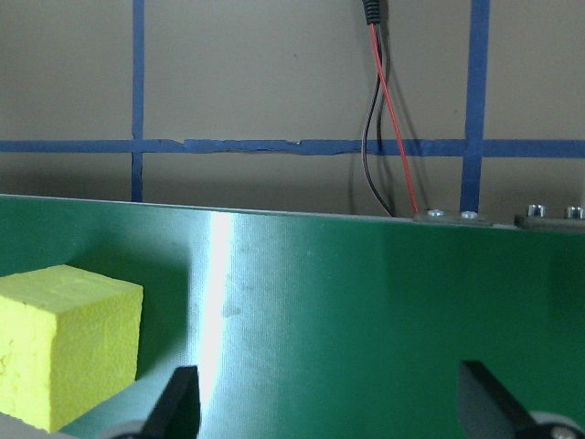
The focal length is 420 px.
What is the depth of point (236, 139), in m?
0.296
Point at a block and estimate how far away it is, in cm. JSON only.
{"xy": [63, 342], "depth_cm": 20.0}
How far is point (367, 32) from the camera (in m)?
0.262
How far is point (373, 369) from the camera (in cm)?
20.5
